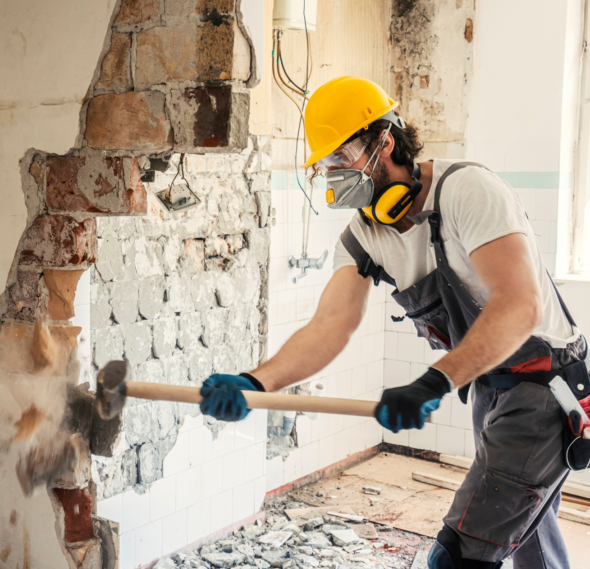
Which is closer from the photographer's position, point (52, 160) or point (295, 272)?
point (52, 160)

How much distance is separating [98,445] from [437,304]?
3.64 feet

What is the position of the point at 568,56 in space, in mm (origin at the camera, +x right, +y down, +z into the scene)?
(1576, -1314, 4216)

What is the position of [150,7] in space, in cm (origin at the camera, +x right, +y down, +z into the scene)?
(-36, -68, 178)

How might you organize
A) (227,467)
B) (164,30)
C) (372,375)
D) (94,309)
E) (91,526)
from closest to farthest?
(164,30) < (91,526) < (94,309) < (227,467) < (372,375)

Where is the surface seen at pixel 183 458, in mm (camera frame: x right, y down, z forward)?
(-515, 804, 3375)

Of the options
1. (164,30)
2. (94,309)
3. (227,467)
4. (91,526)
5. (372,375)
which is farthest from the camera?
(372,375)

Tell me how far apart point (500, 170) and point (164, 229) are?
90.3 inches

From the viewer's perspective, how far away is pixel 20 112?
6.49 feet

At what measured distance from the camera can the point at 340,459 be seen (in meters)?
4.66

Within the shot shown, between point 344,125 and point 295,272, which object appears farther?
point 295,272

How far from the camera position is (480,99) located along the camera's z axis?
14.9 ft

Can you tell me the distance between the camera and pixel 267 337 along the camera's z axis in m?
3.79

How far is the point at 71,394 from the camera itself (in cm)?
205

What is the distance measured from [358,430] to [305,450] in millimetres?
589

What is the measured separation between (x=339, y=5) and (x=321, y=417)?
2493 millimetres

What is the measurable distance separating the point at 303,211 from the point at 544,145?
1494 millimetres

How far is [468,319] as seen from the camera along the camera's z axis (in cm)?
221

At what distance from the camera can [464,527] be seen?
2.13 m

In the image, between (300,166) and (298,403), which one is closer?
(298,403)

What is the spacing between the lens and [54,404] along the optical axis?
2040 mm

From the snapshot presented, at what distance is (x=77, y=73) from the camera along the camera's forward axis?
6.15 feet

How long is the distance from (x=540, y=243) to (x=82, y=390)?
3115 millimetres
